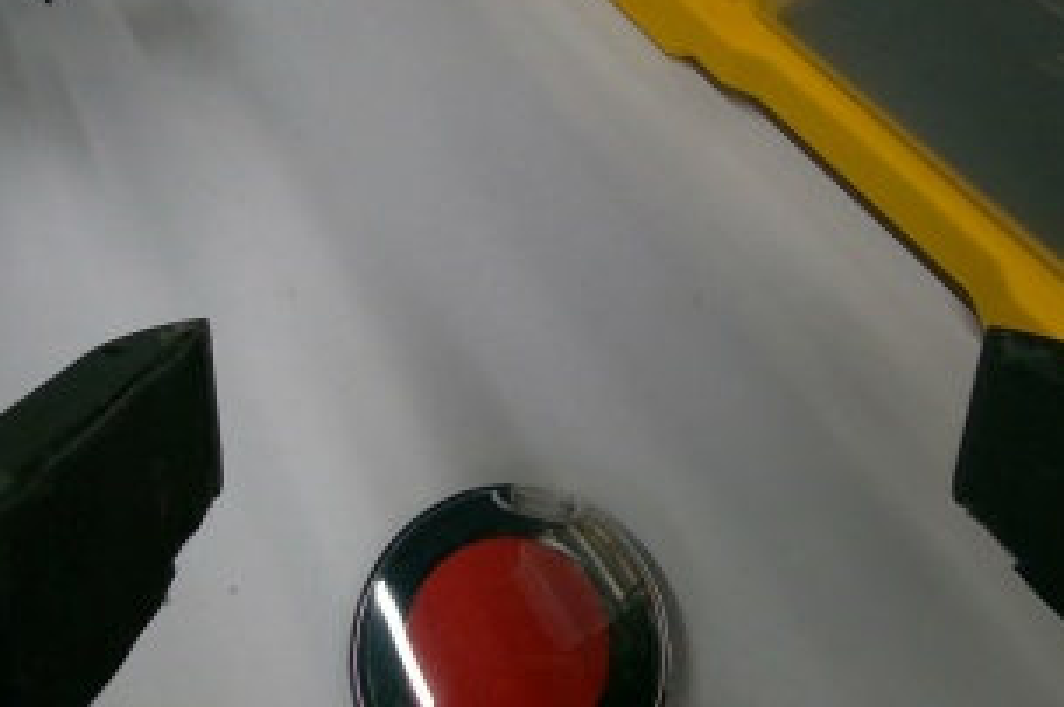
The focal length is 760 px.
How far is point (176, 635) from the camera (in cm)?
16.0
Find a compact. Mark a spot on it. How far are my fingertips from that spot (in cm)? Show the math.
Where the fingertips would meet: pixel (569, 330), depth: about 11.2 cm
Compact: pixel (512, 607), depth: about 15.1 cm
Forward = object depth - fingertip depth = 15.1 - 11.2 = 3.9 cm
Right of the fingertips: about -0.8 cm
Down from the fingertips: about 5.7 cm
Straight-line distance = sqrt(forward^2 + right^2 + down^2) = sqrt(3.9^2 + (-0.8)^2 + 5.7^2) = 7.0 cm
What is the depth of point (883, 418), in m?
0.174
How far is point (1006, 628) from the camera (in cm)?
15.1
